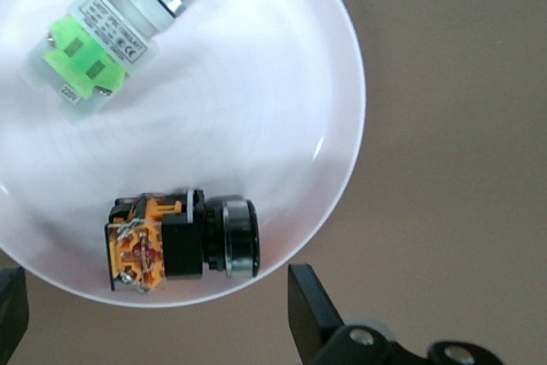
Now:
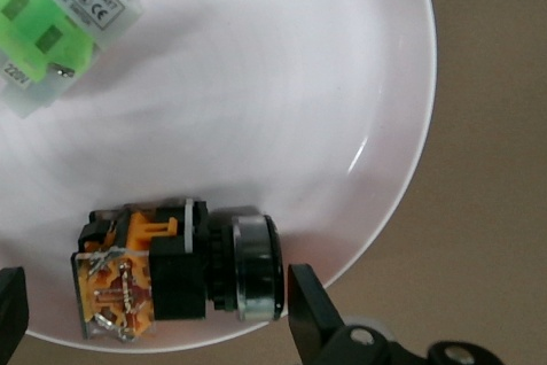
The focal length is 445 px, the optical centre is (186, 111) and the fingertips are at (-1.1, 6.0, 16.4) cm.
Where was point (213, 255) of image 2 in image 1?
[208, 227]
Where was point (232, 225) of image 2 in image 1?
[222, 207]
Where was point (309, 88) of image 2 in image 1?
[278, 104]
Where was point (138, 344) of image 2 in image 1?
[152, 297]
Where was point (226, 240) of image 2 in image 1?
[218, 217]
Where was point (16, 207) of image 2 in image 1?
[60, 195]
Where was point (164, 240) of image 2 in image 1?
[172, 215]
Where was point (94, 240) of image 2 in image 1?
[120, 216]
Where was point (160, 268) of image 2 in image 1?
[169, 234]
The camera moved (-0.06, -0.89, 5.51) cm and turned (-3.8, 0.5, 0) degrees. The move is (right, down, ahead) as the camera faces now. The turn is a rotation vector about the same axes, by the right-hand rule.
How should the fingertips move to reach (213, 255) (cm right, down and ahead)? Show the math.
In image 1: (208, 227)
Lens distortion: small
Without the rotation = (208, 227) rotated by (3.8, -0.5, 0) degrees = (204, 196)
Disparity in y = 196 - 255 = -59 px
Pixels from centre = 196 - 111 = 85 px
Depth = (focal length * move down - pixels from centre * move ahead) / disparity = (445 * (-0.89) - 85 * 5.51) / (-59) = (-396.05 - 468.35) / (-59) = -864.4 / (-59) = 14.7 cm
Right of the camera = (x - centre x) * depth / focal length = (213 - 186) * 14.7 / 445 = 0.9 cm
Down from the camera = (y - centre y) * depth / focal length = (255 - 111) * 14.7 / 445 = 4.8 cm
From the fingertips = (right, down, depth) - fingertips = (0.9, 4.8, 14.7) - (-1.1, 6.0, 16.4) = (2.0, -1.2, -1.7) cm
Between the fingers? maybe
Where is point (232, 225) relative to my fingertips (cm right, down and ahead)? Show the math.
In image 1: (222, 207)
Lens distortion: small
Without the rotation = (222, 207) rotated by (3.8, -0.5, 0) degrees = (218, 176)
Disparity in y = 176 - 225 = -49 px
Pixels from centre = 176 - 111 = 65 px
Depth = (focal length * move down - pixels from centre * move ahead) / disparity = (445 * (-0.89) - 65 * 5.51) / (-49) = (-396.05 - 358.15) / (-49) = -754.2 / (-49) = 15.4 cm
Right of the camera = (x - centre x) * depth / focal length = (232 - 186) * 15.4 / 445 = 1.6 cm
Down from the camera = (y - centre y) * depth / focal length = (225 - 111) * 15.4 / 445 = 3.9 cm
From the fingertips = (right, down, depth) - fingertips = (1.6, 3.9, 15.4) - (-1.1, 6.0, 16.4) = (2.7, -2.1, -1.0) cm
Between the fingers? no
